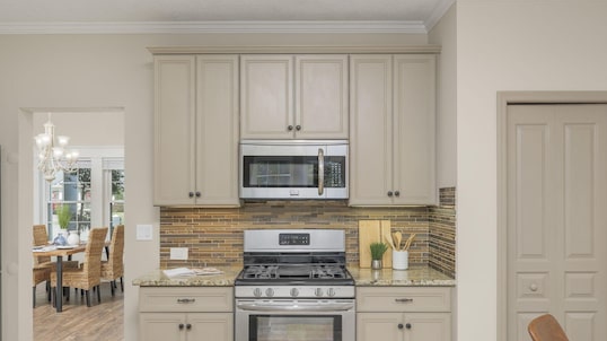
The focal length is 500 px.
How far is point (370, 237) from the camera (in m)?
3.68
